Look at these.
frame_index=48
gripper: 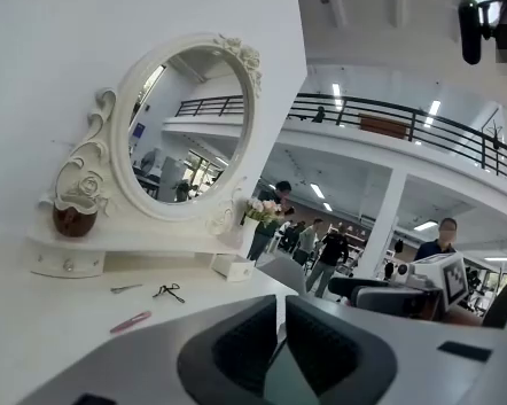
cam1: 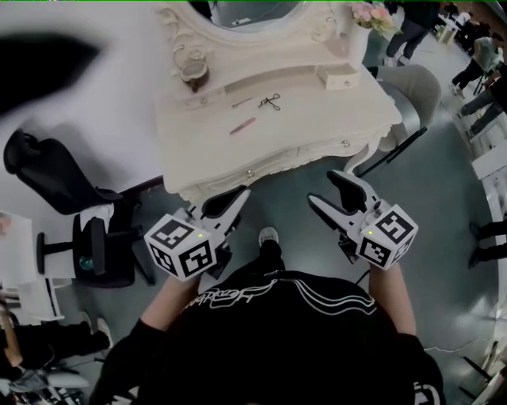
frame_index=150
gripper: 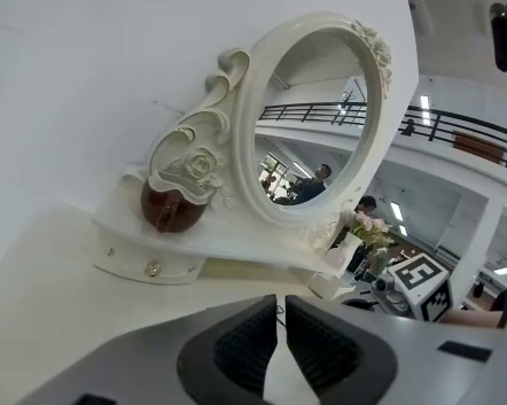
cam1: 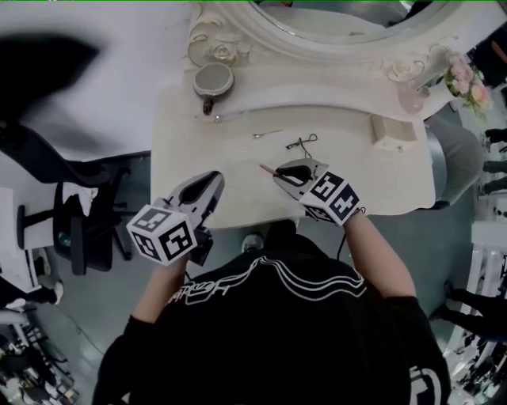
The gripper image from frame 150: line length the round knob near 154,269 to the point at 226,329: 0.21 m
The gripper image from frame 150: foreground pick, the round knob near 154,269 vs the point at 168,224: the point at 168,224
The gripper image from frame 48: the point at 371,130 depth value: 2.59 m
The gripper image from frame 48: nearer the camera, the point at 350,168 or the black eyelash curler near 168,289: the black eyelash curler near 168,289
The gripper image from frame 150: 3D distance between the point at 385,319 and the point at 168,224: 0.21 m
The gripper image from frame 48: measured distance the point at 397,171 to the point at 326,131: 1.36 m
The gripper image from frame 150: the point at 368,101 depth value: 0.52 m
